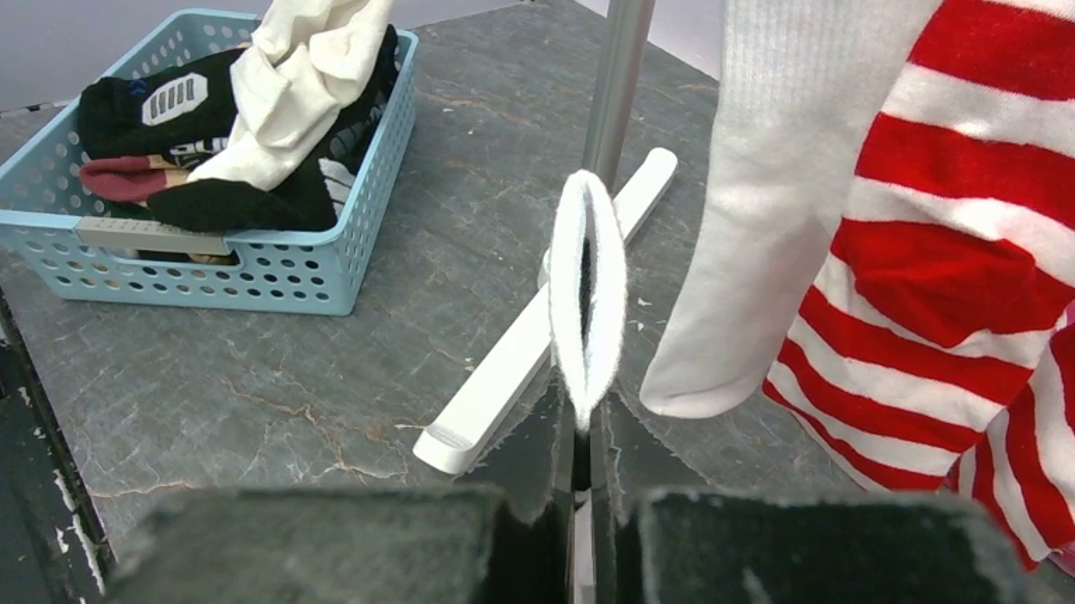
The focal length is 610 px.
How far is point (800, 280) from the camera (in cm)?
25.7
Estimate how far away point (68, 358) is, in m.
0.375
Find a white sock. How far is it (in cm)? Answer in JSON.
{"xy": [307, 63], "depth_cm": 42.3}
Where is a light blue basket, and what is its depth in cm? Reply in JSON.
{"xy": [298, 270], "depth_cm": 38.3}
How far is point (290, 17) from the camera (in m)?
0.434
